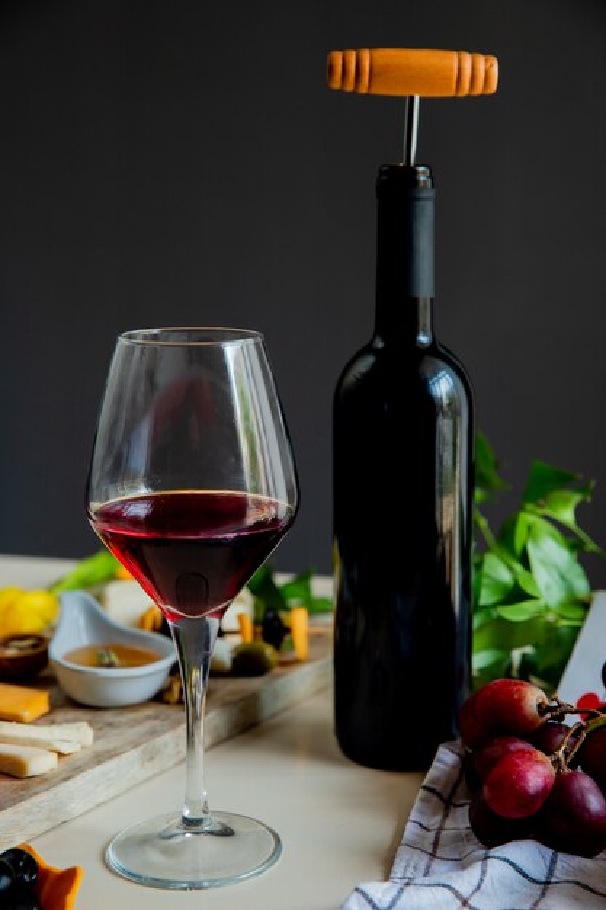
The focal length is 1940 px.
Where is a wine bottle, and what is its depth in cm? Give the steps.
Pixel: (403, 505)
Edge pixels: (398, 766), (407, 164)
Span in pixels = sqrt((407 - 398)^2 + (766 - 164)^2) = 602 px
Real span ≈ 29.5 cm
Depth = focal length * real span / span in pixels = 1940 * 29.5 / 602 = 95.1 cm
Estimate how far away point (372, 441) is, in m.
0.939
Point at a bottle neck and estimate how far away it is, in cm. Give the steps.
Pixel: (404, 255)
Edge pixels: (404, 164), (404, 342)
Span in pixels = 342 - 164 = 178 px
Real span ≈ 8.6 cm
Depth = focal length * real span / span in pixels = 1940 * 8.6 / 178 = 93.7 cm
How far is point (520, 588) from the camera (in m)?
1.066
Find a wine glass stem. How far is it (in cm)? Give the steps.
Pixel: (195, 710)
Edge pixels: (195, 619), (195, 827)
Span in pixels = 827 - 619 = 208 px
Real span ≈ 9.3 cm
Depth = focal length * real span / span in pixels = 1940 * 9.3 / 208 = 86.7 cm
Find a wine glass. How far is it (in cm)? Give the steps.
Pixel: (192, 547)
Edge pixels: (192, 329), (196, 887)
Span in pixels = sqrt((196 - 192)^2 + (887 - 329)^2) = 558 px
Real span ≈ 24.0 cm
Depth = focal length * real span / span in pixels = 1940 * 24.0 / 558 = 83.4 cm
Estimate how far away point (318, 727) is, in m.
1.026
